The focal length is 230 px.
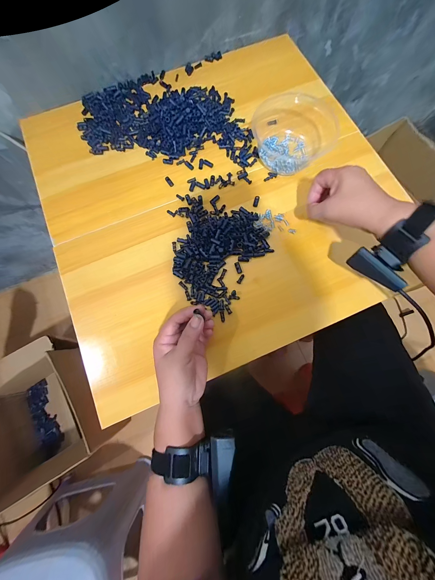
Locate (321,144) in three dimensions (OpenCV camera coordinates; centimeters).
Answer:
(19.6, -27.4, 42.6)

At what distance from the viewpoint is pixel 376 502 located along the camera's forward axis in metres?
0.205

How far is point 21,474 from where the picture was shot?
0.699m

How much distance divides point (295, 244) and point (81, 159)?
1.393 feet

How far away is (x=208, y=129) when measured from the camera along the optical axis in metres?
0.430

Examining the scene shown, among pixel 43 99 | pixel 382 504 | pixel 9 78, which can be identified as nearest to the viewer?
pixel 382 504

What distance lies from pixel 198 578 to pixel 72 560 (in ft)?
1.473

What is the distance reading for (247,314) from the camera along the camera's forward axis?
1.138 feet

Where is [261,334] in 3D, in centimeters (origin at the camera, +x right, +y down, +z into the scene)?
(6.6, 6.7, 34.4)

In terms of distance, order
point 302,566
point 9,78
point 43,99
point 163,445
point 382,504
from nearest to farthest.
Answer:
point 302,566 → point 382,504 → point 163,445 → point 9,78 → point 43,99

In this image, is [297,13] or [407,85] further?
[407,85]

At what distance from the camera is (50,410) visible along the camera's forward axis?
0.758 meters

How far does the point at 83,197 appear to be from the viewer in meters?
0.408

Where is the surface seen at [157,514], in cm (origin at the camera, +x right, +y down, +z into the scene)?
(-6.5, 24.3, 24.5)

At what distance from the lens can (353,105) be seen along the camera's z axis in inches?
30.25

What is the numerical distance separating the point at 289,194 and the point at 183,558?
49.8cm

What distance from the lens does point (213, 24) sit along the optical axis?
1.488 ft

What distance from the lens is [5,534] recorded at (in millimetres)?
726

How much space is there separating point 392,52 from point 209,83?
623mm

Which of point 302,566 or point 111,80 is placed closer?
point 302,566

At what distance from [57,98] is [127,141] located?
17.7 cm

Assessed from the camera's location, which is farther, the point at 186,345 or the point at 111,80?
the point at 111,80

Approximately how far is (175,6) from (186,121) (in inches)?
8.53
